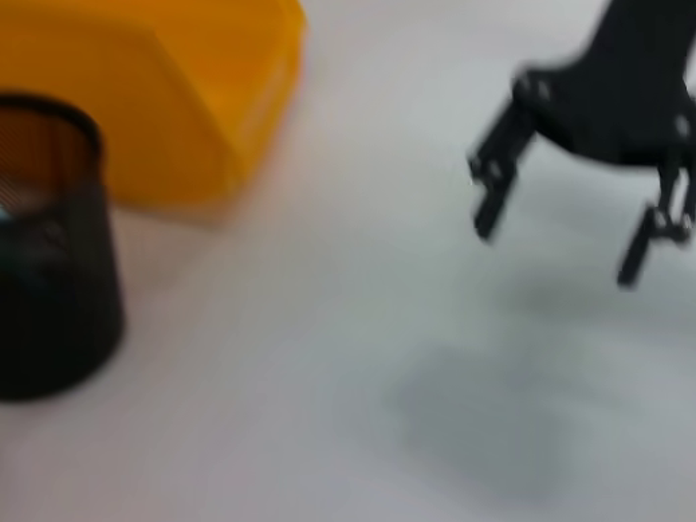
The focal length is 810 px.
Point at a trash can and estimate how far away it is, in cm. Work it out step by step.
Position in the image: (61, 299)
Endpoints: (61, 103), (61, 391)
Size in the image = 391 - 103 = 288 px
True size ≈ 11.8 cm
Distance from the camera = focal length × true size / size in the image = 810 × 11.8 / 288 = 33.2 cm
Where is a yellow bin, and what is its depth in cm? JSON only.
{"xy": [216, 74], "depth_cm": 50.4}
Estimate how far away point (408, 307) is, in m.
0.408
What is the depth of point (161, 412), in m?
0.347
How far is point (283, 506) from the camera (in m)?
0.325
